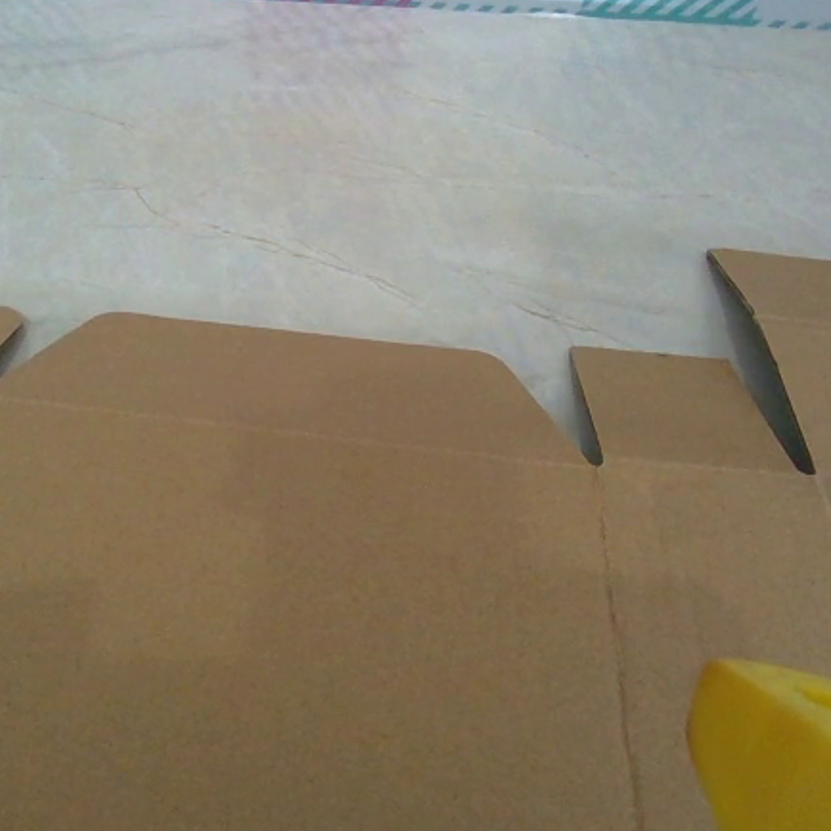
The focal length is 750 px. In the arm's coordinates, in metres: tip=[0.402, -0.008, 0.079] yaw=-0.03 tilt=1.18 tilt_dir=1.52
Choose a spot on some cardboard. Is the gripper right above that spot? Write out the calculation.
Cardboard: at (253, 602)
Spot straight below the gripper: (296, 826)
Gap right in the picture: about -0.009 m
Gap up in the picture: about 0.044 m
Picture right, in the arm's axes = (cos(yaw), sin(yaw)) = (cos(-0.03), sin(-0.03)) = (1.000, -0.030)
Picture up, in the arm's axes = (-sin(yaw), cos(yaw)) = (0.030, 1.000)
Move = gap right * picture right + gap up * picture up = -0.009 * (1.000, -0.030) + 0.044 * (0.030, 1.000) = (-0.008, 0.044) m
New position = tip + move = (0.402, -0.008) + (-0.008, 0.044) = (0.394, 0.036) m
Length of the move = sqrt((-0.008)^2 + 0.044^2) = 0.045 m
Lined up (within 0.02 m)? 0.045 >= 0.02, so no
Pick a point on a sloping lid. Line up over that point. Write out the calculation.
Sloping lid: at (215, 372)
Spot straight below the gripper: (296, 826)
Gap right in the picture: about -0.022 m
Gap up in the picture: about 0.112 m
Picture right, in the arm's axes = (cos(yaw), sin(yaw)) = (cos(-0.03), sin(-0.03)) = (1.000, -0.030)
Picture up, in the arm's axes = (-sin(yaw), cos(yaw)) = (0.030, 1.000)
Move = gap right * picture right + gap up * picture up = -0.022 * (1.000, -0.030) + 0.112 * (0.030, 1.000) = (-0.019, 0.113) m
New position = tip + move = (0.402, -0.008) + (-0.019, 0.113) = (0.383, 0.105) m
Length of the move = sqrt((-0.019)^2 + 0.113^2) = 0.115 m
Lined up already (within 0.02 m)? 0.115 >= 0.02, so no
